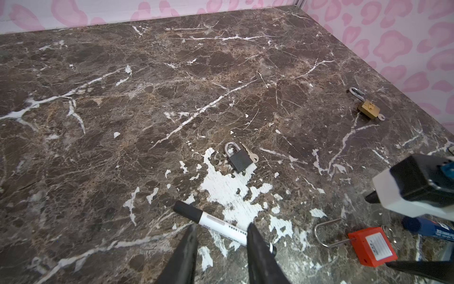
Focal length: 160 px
Which would be the incorrect pick if the instruction was 'take the one on the left in this view', the black padlock at (239, 158) or the brass padlock at (368, 110)?
Answer:
the brass padlock
Suppose scene points in front of the lens get negative z values. Which object's z is the maximum of the two, the black padlock at (239, 158) or the brass padlock at (368, 110)?
Answer:
the black padlock
Does reaching the brass padlock at (368, 110) with the camera take a longer move than reaching the black padlock at (239, 158)?
Answer:
yes
If a cloth were dragged sideways across the view toward the left, which would be the final one it met, the black padlock at (239, 158) or the brass padlock at (368, 110)?
Answer:
the black padlock
